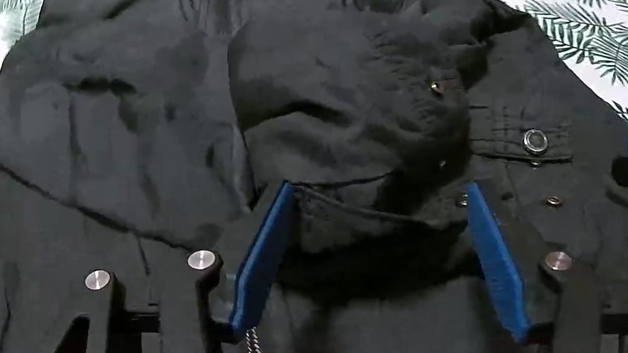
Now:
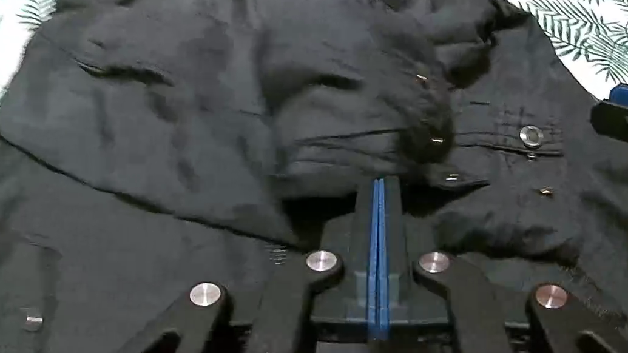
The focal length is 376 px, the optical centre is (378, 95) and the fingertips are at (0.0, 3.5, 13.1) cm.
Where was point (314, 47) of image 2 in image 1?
[296, 56]
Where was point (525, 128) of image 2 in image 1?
[528, 132]
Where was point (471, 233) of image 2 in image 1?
[468, 253]
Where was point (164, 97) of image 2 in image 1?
[136, 108]
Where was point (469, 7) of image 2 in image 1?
[464, 8]
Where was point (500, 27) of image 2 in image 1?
[497, 30]
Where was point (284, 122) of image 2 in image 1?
[258, 134]
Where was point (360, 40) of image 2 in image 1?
[345, 48]
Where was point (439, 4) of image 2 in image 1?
[431, 6]
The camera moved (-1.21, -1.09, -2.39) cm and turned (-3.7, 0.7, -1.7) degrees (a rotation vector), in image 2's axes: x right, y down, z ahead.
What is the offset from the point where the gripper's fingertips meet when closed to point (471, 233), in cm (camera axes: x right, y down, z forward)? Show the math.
In image 1: (468, 253)
Lens distortion: too large to triangulate
Depth by eye ≈ 17.3 cm
Right of the camera ≈ 4.6 cm
Down from the camera ≈ 6.8 cm
From the fingertips = (right, down, depth) - fingertips = (4.6, 6.8, 17.3) - (0.0, 3.5, 13.1) = (4.6, 3.3, 4.2) cm
Would the fingertips close on that exact spot? no
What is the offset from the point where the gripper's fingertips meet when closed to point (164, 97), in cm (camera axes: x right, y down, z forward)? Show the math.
In image 1: (136, 108)
Lens distortion: too large to triangulate
Depth by eye ≈ 22.6 cm
Right of the camera ≈ -14.6 cm
Down from the camera ≈ 0.1 cm
From the fingertips = (right, down, depth) - fingertips = (-14.6, 0.1, 22.6) - (0.0, 3.5, 13.1) = (-14.6, -3.4, 9.5) cm
Would the fingertips close on that exact spot? no
